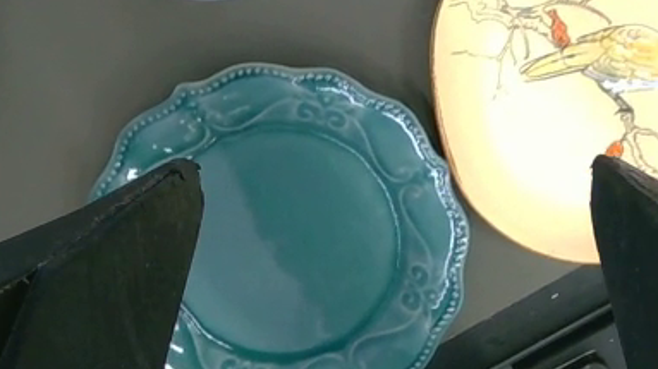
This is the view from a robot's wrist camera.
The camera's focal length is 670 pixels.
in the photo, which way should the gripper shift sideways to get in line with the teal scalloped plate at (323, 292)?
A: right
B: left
B: left
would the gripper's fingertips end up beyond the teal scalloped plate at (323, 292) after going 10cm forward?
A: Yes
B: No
A: Yes
